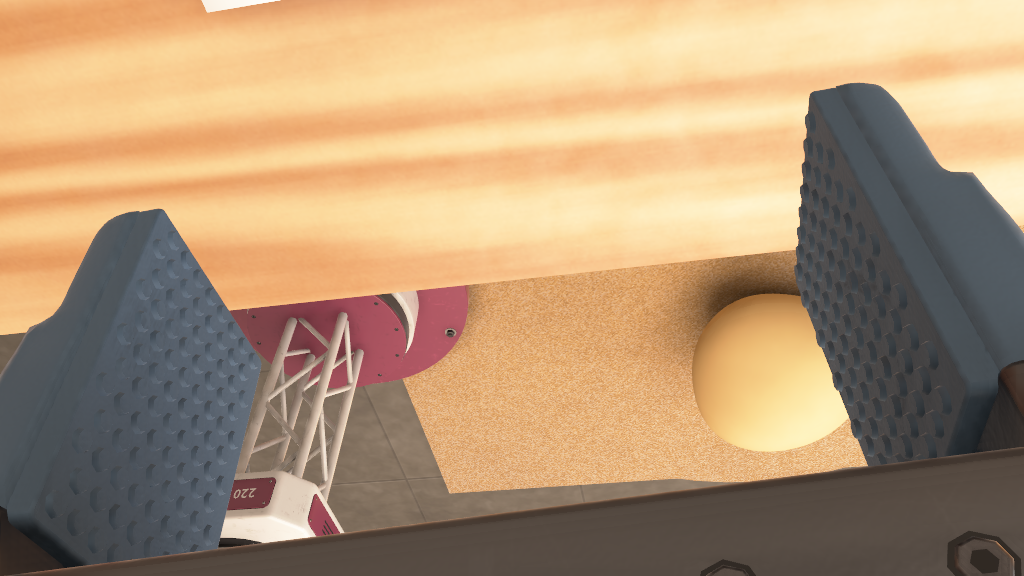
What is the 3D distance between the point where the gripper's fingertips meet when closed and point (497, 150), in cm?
36.1

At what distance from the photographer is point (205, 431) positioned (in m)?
0.125

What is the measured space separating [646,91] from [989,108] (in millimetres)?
189

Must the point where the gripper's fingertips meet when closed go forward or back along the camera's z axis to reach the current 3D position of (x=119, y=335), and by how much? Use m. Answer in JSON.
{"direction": "back", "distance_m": 0.024}

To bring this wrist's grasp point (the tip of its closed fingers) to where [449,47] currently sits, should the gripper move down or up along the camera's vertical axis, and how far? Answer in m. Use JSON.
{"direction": "up", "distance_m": 0.123}

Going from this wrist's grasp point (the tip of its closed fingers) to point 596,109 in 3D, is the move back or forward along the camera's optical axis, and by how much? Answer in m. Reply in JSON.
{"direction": "forward", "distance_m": 0.332}

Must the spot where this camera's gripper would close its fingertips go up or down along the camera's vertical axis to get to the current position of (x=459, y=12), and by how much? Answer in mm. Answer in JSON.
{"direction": "up", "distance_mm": 138}

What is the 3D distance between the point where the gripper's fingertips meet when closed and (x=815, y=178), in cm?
4.9

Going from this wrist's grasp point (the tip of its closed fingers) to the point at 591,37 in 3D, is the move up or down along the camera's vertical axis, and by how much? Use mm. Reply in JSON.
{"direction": "up", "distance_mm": 126}

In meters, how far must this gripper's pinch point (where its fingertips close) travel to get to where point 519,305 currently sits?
1.668

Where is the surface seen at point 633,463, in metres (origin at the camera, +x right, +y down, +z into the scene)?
(0.322, 0.465, 2.166)

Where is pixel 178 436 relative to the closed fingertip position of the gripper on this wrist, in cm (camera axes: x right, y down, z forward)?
(-4.6, 2.8, -1.4)

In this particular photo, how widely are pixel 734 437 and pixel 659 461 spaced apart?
0.604m

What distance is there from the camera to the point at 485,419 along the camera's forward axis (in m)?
2.072

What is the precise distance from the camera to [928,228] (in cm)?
8.9

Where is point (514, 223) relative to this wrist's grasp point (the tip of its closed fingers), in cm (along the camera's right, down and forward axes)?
(0.4, -3.4, 39.0)

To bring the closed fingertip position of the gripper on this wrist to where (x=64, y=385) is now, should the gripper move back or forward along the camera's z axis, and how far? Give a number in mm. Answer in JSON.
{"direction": "back", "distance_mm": 32}

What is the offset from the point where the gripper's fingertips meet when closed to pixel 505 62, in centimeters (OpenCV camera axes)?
(-0.1, -11.6, 31.5)

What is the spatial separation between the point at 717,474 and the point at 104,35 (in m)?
2.000

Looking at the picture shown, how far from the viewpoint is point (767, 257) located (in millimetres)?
1673
